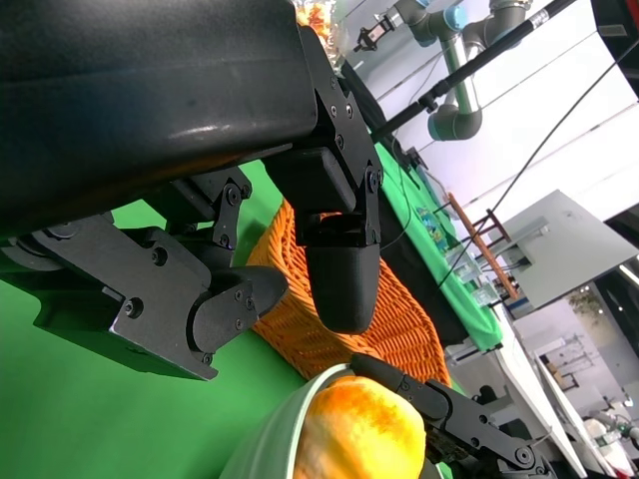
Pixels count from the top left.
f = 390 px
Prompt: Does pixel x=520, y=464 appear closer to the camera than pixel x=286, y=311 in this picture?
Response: yes

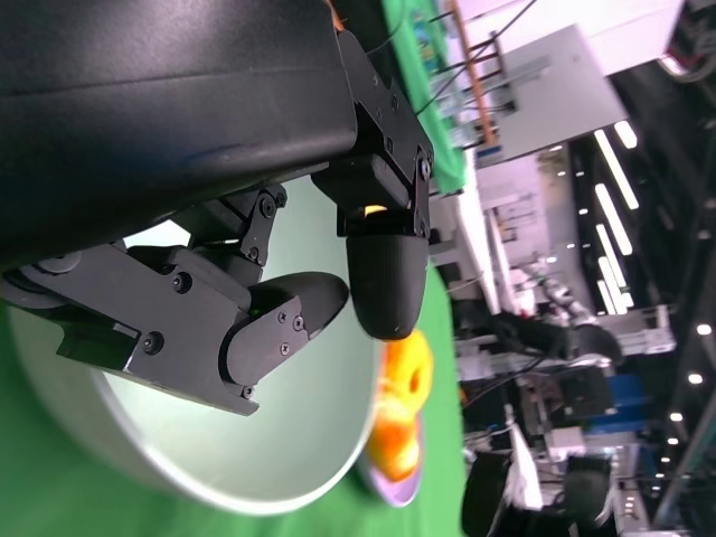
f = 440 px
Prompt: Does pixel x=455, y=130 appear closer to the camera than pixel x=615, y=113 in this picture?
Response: yes

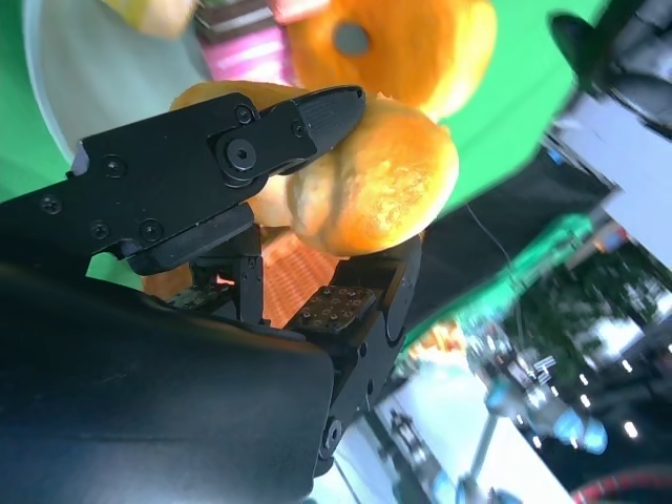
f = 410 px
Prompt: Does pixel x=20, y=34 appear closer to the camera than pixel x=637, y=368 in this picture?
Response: yes

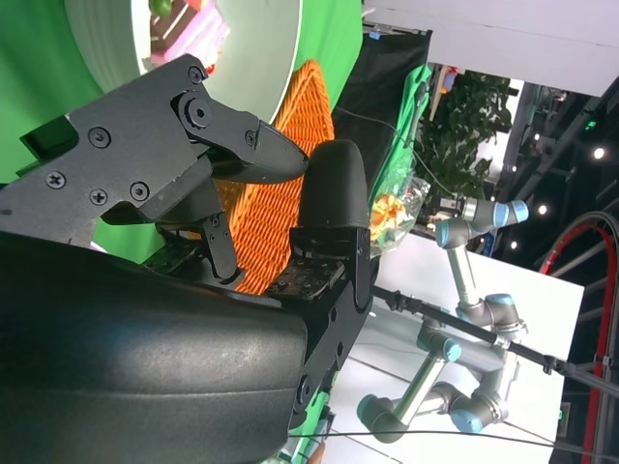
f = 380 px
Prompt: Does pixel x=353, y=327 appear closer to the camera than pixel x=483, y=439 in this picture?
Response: yes

